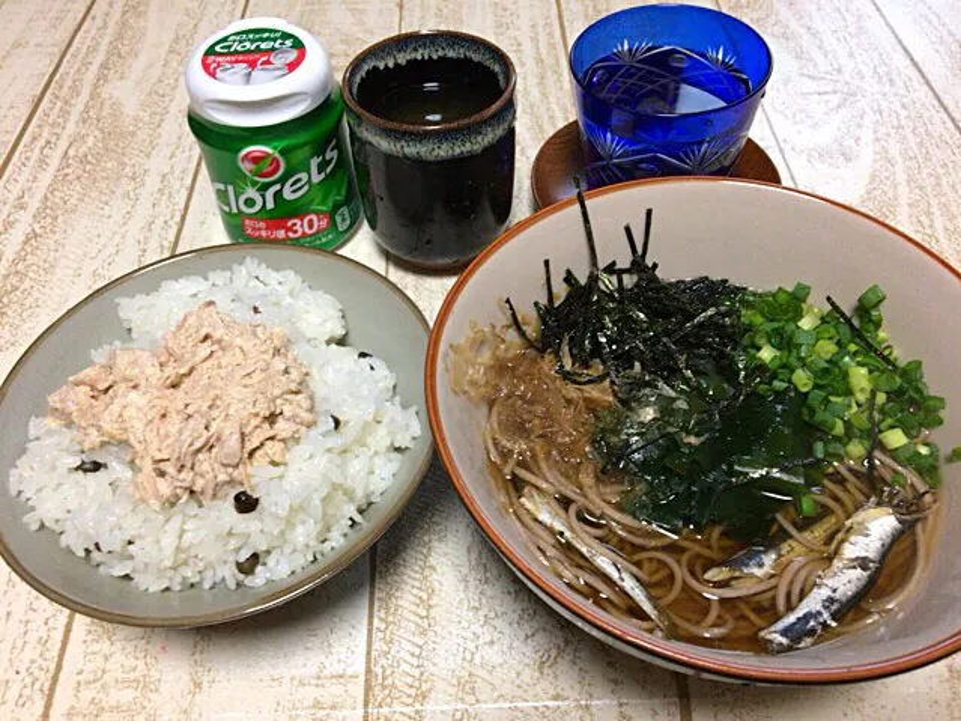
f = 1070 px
Give me the width of the white bottle cap at (257, 74), please. Report lengths in cm. Answer in a sentence. I'd put it at 5.5 centimeters.
Give the true size of the wooden coaster at (570, 163) along its longest axis. Report lengths in cm. Answer in a sentence. I make the wooden coaster at (570, 163) about 10.5 centimeters.
gripper aperture needed for the ceramic teacup at (433, 145), in cm? Tell me briefly. The ceramic teacup at (433, 145): about 6.4 centimeters.
9 centimeters wide hole, the clorets gum bottle at (272, 136) pass or not yes
How far into the scene is the wooden coaster at (570, 163), counting from the camera, in cm? Answer in a sentence. I'd estimate 47.4 centimeters.
